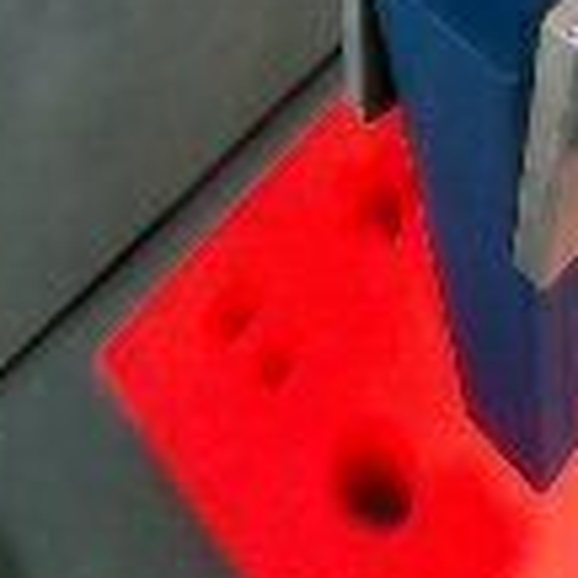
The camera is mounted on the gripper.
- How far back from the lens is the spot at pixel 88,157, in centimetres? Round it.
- 41 centimetres.
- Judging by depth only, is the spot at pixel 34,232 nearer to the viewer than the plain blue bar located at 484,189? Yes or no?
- No.
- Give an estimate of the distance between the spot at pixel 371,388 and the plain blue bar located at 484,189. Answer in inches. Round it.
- 7 inches.
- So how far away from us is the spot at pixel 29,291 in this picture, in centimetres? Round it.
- 41 centimetres.
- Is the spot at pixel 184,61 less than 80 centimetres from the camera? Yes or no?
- Yes.
